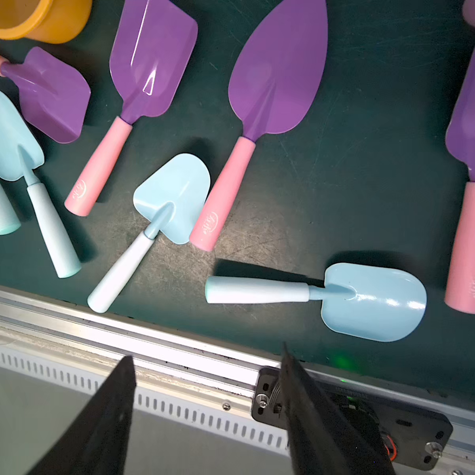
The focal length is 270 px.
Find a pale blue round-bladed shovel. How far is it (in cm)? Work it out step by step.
Pixel: (373, 302)
Edges: (236, 277), (424, 312)
Size in the image = √((424 − 236)² + (312 − 277)²) = 191 px
Actual size ≈ 17.5 cm
Distance from the camera = focal length × actual size / size in the image = 270 × 17.5 / 191 = 24.7 cm
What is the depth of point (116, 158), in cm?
26.7
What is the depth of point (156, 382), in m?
0.351
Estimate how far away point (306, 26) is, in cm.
20.7
